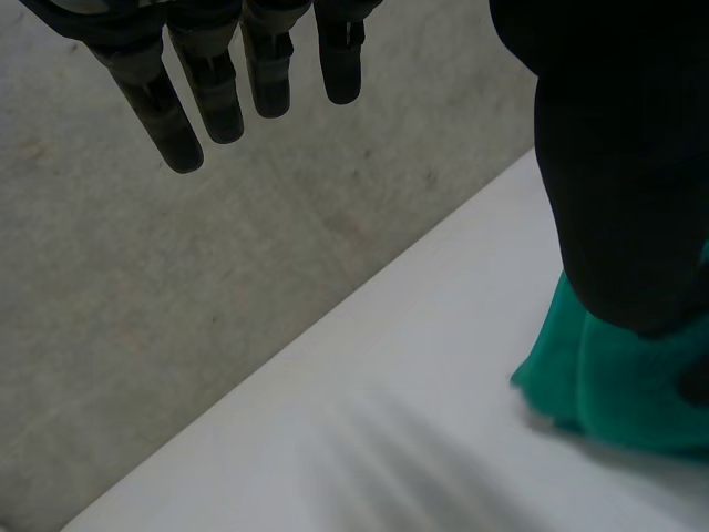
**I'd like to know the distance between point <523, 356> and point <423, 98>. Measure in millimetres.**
536 millimetres

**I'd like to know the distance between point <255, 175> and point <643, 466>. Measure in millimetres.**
567 millimetres

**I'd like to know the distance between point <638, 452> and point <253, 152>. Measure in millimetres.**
575 millimetres

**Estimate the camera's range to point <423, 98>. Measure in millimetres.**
733 millimetres

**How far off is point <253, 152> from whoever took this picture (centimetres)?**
63.7 centimetres

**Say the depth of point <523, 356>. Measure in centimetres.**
33.4 centimetres

